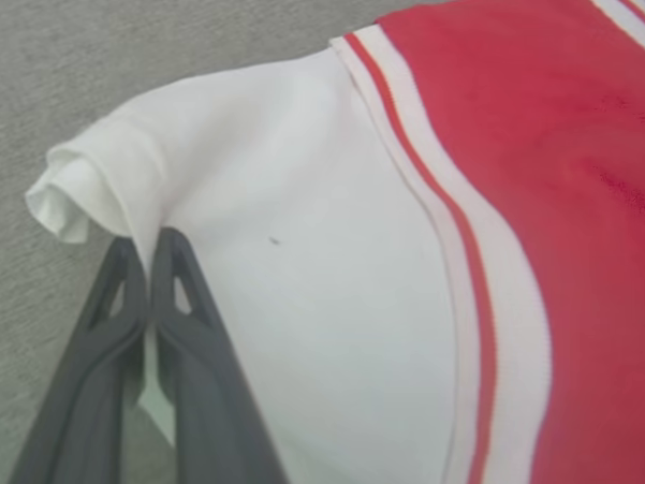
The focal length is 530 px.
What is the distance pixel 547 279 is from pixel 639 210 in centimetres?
3.7

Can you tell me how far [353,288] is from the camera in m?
0.14

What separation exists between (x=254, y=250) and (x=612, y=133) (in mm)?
115

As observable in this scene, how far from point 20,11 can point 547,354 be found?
203mm

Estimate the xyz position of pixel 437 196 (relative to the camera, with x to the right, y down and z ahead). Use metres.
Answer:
(0.031, -0.013, 0.160)

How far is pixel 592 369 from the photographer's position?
0.503 feet

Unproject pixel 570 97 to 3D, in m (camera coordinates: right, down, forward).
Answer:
(0.074, -0.045, 0.182)

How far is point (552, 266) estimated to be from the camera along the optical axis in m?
0.16

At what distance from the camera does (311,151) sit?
15.2 centimetres

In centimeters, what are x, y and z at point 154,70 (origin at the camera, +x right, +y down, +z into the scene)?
(-5.9, -6.2, 17.7)

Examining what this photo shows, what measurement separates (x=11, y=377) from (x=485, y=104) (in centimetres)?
16.2

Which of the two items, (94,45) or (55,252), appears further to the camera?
(94,45)

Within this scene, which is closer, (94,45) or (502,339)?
(502,339)

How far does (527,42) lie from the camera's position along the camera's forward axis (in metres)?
0.19

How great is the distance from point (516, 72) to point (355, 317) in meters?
0.10

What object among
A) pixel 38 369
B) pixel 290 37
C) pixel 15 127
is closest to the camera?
pixel 38 369

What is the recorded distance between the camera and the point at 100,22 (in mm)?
180

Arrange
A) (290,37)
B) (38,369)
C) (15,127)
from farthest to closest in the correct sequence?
(290,37) > (15,127) > (38,369)

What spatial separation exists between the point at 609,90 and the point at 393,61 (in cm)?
6.6

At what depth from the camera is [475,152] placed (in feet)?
0.56

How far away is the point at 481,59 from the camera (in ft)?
0.60

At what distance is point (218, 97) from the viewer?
137mm

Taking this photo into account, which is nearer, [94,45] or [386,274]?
[386,274]
